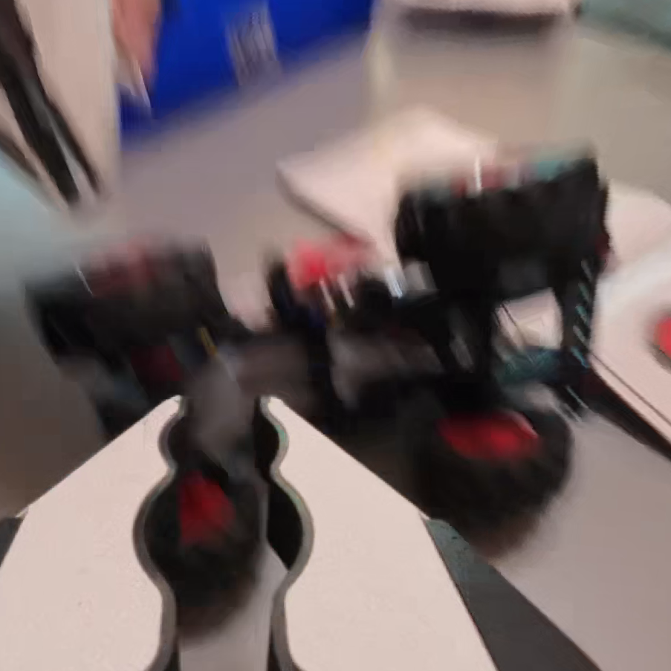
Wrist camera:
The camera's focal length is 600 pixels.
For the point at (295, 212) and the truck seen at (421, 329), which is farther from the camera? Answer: the point at (295, 212)
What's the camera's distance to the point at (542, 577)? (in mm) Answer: ~221 mm
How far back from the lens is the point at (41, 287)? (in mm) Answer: ~159 mm
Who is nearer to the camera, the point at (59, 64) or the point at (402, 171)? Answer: the point at (59, 64)
